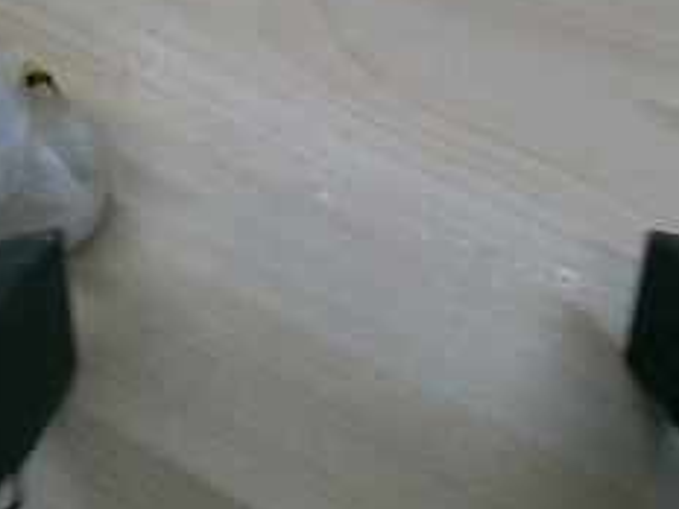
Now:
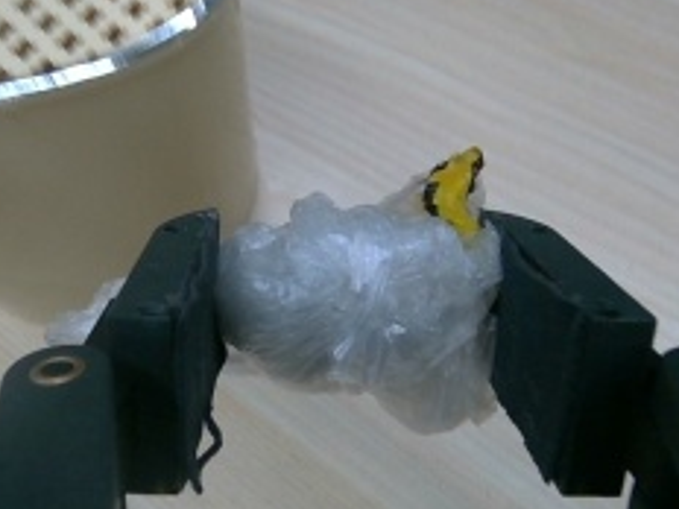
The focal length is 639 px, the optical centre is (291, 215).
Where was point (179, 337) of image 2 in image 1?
on the gripper
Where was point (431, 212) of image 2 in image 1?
moved
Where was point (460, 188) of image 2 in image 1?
moved
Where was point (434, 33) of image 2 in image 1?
out of view
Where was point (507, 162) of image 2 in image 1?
out of view
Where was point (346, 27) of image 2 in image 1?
out of view
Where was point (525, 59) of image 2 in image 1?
out of view
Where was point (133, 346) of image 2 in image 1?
on the gripper
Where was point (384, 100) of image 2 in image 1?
out of view
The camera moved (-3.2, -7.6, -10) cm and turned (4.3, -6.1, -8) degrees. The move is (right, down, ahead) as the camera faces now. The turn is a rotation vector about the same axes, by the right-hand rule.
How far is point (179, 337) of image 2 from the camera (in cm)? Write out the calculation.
Match in image 1: it moves with the camera, so can't triangulate
Depth ≈ 7.3 cm
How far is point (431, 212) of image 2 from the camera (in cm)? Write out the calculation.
Match in image 1: it moved, so can't triangulate
Depth ≈ 9.9 cm
